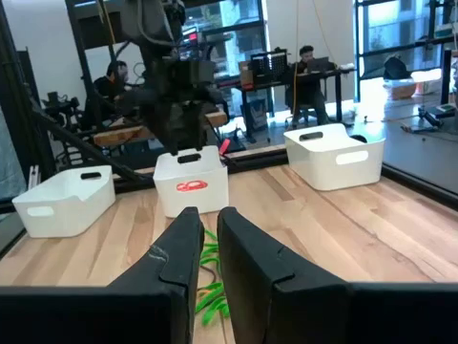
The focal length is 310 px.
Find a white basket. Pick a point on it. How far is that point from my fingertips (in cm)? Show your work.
Where the fingertips would meet: pixel (214, 225), depth: about 10.9 cm
White basket: pixel (63, 204), depth: about 56.7 cm
Forward = object depth - fingertip depth = 56.7 - 10.9 = 45.8 cm
Right of the fingertips: about -23.1 cm
Down from the fingertips: about 4.0 cm
Distance = sqrt(forward^2 + right^2 + down^2) = sqrt(45.8^2 + (-23.1)^2 + 4.0^2) = 51.5 cm
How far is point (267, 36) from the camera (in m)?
3.806
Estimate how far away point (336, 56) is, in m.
3.871
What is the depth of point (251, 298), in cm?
7.2
